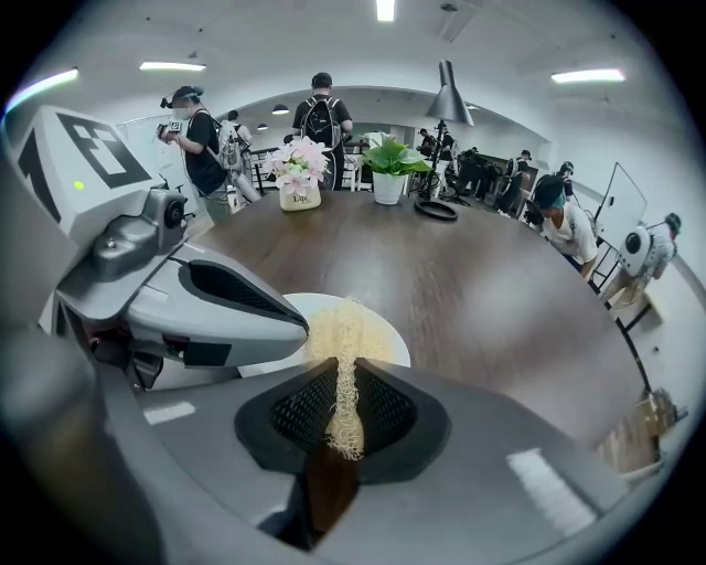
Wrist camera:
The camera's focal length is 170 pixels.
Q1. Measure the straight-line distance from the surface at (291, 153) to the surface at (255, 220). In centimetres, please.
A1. My estimate is 19.6 centimetres.

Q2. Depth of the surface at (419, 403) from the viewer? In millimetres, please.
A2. Depth: 56 millimetres.

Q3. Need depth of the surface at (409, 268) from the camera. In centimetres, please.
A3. Around 25.9 centimetres.

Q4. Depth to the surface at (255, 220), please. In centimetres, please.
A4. 40.2 centimetres, roughly.

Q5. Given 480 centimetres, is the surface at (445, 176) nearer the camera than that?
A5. yes

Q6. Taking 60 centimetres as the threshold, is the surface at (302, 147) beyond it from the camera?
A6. no

